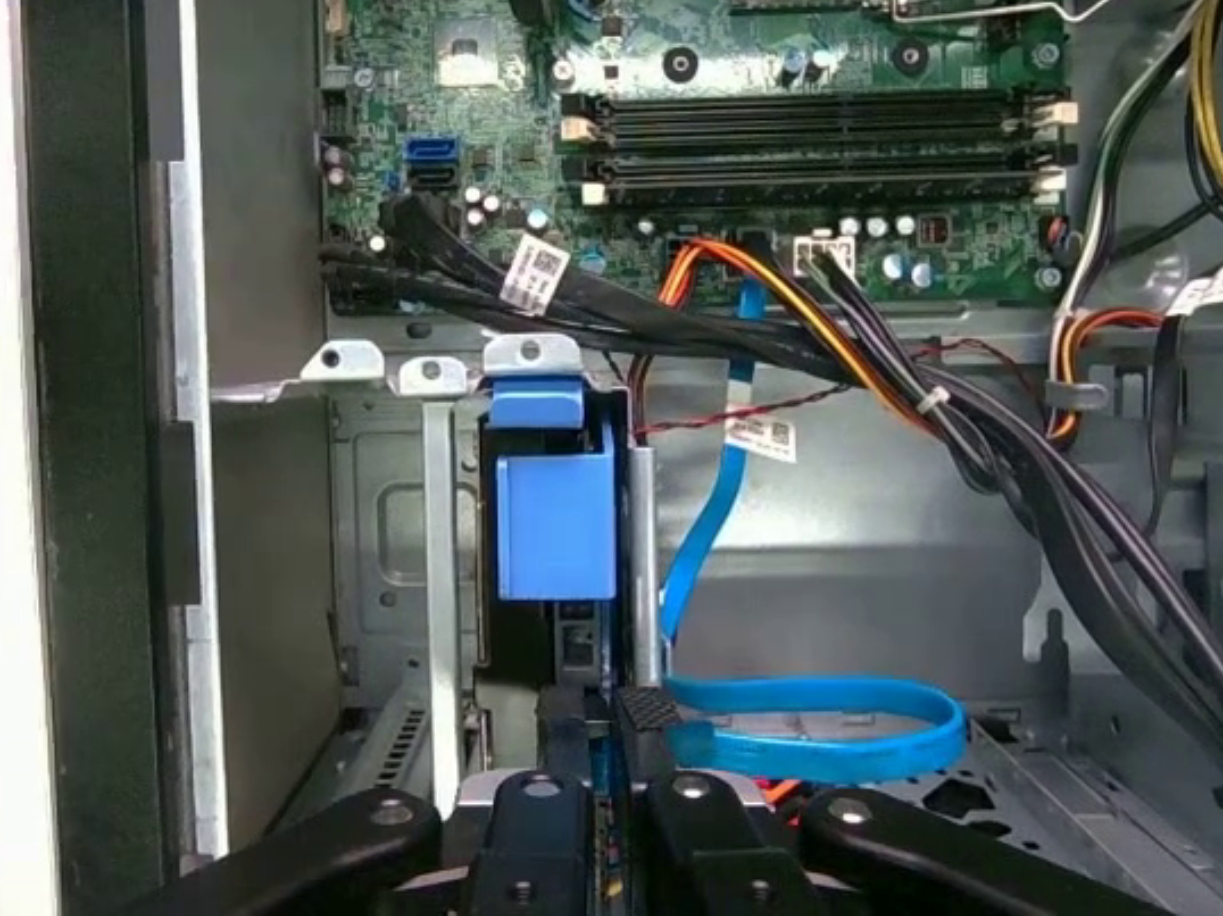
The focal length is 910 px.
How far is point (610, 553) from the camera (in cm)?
16.3
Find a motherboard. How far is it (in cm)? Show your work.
Pixel: (617, 39)
Edge pixels: (323, 64), (1067, 64)
Span in pixels = 1067 − 323 = 744 px
Physical span ≈ 24.5 cm
Distance = focal length × physical span ÷ span in pixels = 910 × 24.5 ÷ 744 = 30.0 cm
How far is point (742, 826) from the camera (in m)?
0.106
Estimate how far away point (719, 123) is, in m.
0.290
